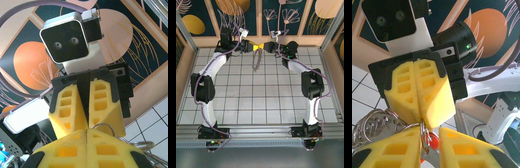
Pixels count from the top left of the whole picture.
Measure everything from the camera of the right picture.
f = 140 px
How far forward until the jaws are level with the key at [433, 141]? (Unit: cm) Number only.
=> 0.7
